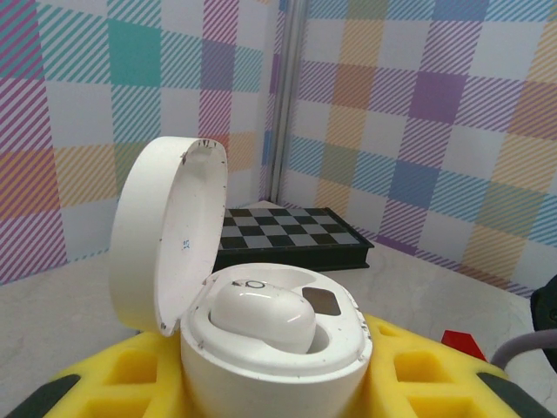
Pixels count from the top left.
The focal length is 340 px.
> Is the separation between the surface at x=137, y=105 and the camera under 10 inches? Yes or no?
No.
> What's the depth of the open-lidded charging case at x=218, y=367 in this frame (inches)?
Around 2.2 inches.
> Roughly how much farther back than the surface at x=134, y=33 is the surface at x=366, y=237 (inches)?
Around 11.6 inches.
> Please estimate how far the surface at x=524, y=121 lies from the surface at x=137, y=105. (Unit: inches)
Around 25.6 inches.
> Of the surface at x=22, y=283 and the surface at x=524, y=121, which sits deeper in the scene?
The surface at x=524, y=121.
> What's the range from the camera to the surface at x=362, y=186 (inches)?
Around 30.9 inches.
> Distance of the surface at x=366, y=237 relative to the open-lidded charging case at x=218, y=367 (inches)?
Around 30.8 inches.
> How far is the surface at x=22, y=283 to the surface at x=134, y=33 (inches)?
Around 15.2 inches.
